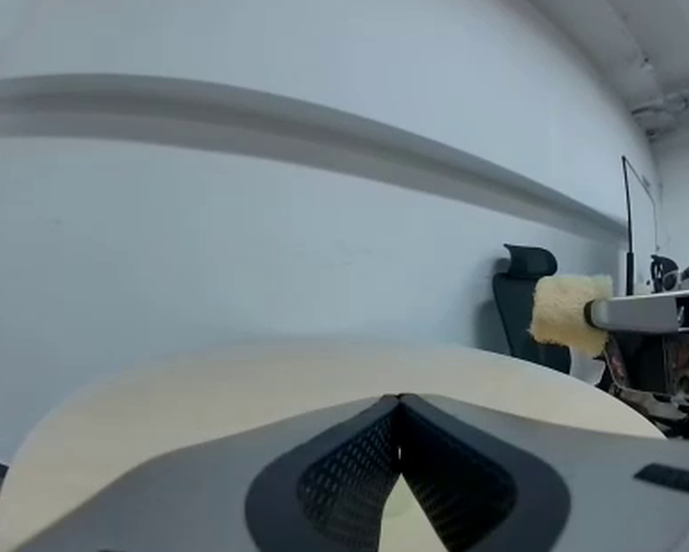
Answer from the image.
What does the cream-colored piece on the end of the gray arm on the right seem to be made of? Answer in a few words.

Fuzzy, fleece-like material

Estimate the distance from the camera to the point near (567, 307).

Roughly 17.3 cm.

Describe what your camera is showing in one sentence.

My closed gripper is over a pale, rounded tabletop beside a plain white wall, with a dark office chair and a gray arm-like object with a fuzzy cream-colored piece on its end at the right.

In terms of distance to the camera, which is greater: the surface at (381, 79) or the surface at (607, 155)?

The surface at (607, 155).

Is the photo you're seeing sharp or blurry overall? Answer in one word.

Blurry

